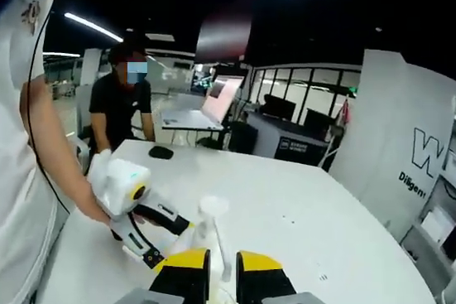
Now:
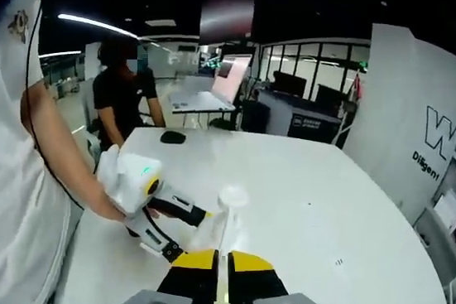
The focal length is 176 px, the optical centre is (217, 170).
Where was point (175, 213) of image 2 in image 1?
[160, 221]
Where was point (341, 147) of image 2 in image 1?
[327, 169]
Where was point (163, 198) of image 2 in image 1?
[148, 205]
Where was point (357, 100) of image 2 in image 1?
[344, 125]
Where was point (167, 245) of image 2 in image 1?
[148, 251]
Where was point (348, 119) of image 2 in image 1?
[334, 143]
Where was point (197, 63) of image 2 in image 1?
[190, 81]
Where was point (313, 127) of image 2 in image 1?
[300, 150]
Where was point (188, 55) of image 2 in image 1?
[182, 72]
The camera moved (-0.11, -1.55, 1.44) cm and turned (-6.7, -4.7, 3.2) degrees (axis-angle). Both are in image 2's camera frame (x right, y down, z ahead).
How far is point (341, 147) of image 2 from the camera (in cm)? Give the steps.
Match in image 1: (327, 169)
Lens distortion: too large to triangulate
Depth ≈ 232.4 cm
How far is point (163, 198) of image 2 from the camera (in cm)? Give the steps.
Match in image 1: (148, 205)
Lens distortion: too large to triangulate
Depth ≈ 24.4 cm
